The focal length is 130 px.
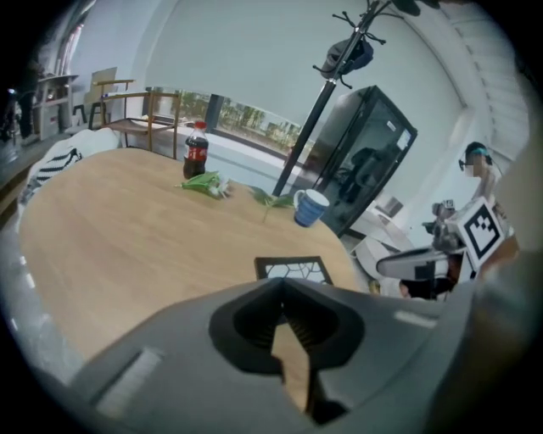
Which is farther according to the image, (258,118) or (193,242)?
(258,118)

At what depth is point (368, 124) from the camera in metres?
0.416

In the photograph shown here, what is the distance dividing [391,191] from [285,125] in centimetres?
137.7

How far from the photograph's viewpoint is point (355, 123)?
422mm

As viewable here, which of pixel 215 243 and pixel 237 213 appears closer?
pixel 215 243

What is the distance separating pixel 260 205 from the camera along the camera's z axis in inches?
13.54

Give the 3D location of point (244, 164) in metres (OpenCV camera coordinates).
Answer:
(-0.240, -0.370, 0.917)

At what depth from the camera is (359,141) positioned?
466 millimetres

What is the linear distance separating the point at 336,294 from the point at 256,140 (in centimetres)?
129.0

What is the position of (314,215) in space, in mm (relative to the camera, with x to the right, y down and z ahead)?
(96, 5, 318)

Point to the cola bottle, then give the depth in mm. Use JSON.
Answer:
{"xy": [196, 151], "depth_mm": 250}

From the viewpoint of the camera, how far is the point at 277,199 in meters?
0.350

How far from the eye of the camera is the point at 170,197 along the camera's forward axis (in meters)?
0.231

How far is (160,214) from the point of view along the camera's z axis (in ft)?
0.629

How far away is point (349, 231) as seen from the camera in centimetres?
134.1

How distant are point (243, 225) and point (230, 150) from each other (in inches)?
31.68

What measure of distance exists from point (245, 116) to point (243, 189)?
40.20 inches

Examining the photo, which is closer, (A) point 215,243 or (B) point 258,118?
(A) point 215,243
